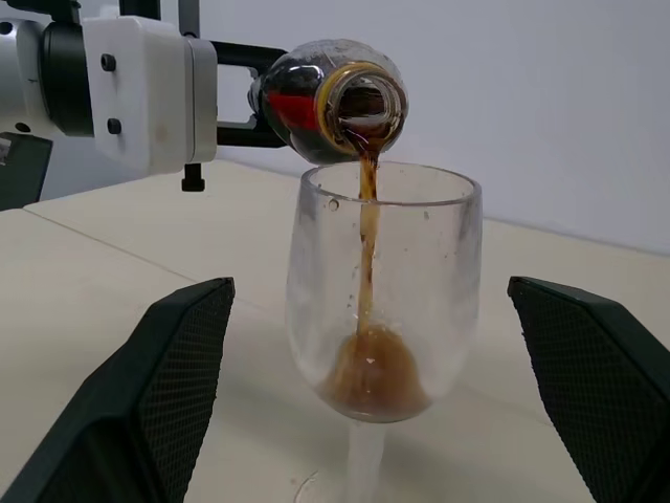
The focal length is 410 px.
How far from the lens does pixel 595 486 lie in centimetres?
7.0

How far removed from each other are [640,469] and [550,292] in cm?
3.4

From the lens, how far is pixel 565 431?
7.8 centimetres

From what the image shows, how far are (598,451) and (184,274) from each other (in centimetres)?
41.3

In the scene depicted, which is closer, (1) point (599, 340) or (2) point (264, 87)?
(1) point (599, 340)

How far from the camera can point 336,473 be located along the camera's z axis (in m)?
0.23

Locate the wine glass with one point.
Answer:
[383, 305]

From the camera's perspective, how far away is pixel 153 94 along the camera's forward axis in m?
0.14

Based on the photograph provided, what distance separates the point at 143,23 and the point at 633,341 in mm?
158

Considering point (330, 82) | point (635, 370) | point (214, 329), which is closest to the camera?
point (635, 370)

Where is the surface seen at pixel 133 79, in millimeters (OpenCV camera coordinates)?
(-68, -59, 140)

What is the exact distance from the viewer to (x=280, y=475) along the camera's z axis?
226mm

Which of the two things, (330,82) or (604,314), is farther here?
(330,82)

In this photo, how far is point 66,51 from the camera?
15.9cm

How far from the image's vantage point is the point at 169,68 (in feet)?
0.47

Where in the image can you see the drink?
(375, 374)

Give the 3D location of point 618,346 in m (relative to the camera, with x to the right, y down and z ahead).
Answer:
(0.046, 0.015, 0.065)

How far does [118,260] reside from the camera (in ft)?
1.48
